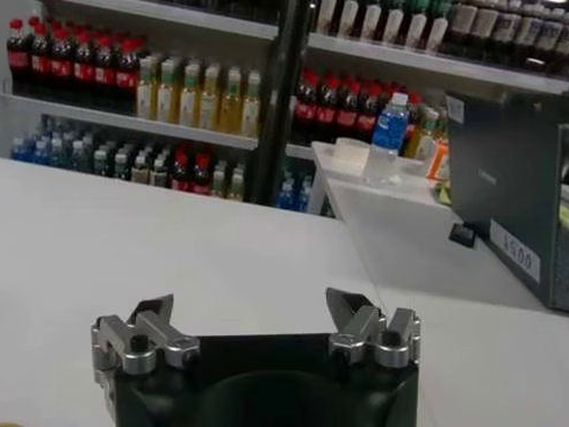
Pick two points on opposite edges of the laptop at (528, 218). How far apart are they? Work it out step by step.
Real size ≈ 31.9 cm
Edges: (482, 100), (564, 310)
Apparent size = sqrt((564 - 482)^2 + (310 - 100)^2) = 225 px
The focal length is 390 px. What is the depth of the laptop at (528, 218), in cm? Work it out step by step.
Depth = focal length * real size / apparent size = 390 * 31.9 / 225 = 55.3 cm
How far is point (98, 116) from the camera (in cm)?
128.2
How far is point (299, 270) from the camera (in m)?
0.494
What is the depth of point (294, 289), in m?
0.456
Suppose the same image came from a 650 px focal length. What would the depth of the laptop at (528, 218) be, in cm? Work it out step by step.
Depth = focal length * real size / apparent size = 650 * 31.9 / 225 = 92.2 cm
